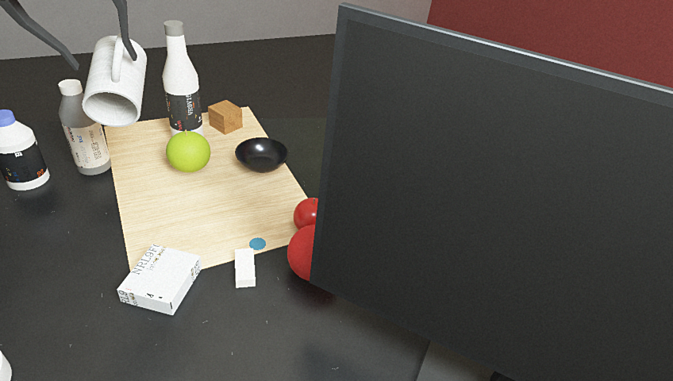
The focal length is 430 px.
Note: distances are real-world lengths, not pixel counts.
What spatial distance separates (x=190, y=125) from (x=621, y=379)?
0.741 meters

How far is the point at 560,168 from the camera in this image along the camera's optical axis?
12.59 inches

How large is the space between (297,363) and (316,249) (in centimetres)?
15.1

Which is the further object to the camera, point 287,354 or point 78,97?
point 78,97

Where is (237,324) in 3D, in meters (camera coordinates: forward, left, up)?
(0.564, 0.129, -0.174)

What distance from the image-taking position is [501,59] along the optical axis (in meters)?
0.298

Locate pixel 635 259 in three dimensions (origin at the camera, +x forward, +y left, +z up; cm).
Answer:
(33.2, -22.9, -5.3)

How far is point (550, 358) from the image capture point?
427 mm

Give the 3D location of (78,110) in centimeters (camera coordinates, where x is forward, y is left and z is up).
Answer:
(68.4, 40.7, 12.6)

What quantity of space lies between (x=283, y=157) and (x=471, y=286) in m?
0.493

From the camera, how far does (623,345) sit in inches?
14.96

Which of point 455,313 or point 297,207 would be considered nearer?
point 455,313

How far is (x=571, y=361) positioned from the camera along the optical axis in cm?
41.7

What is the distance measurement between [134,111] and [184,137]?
171 mm

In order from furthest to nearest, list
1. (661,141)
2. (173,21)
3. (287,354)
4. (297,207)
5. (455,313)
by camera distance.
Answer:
(173,21)
(297,207)
(287,354)
(455,313)
(661,141)

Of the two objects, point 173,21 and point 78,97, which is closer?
point 78,97

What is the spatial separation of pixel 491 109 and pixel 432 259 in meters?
0.168

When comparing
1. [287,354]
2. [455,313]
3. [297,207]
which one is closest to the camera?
[455,313]

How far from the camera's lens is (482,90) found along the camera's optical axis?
31.4cm

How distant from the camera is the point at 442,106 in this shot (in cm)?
33.5

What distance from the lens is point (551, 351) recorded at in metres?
0.421

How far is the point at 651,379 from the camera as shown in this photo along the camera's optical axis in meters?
0.386

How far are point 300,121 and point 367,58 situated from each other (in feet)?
2.093
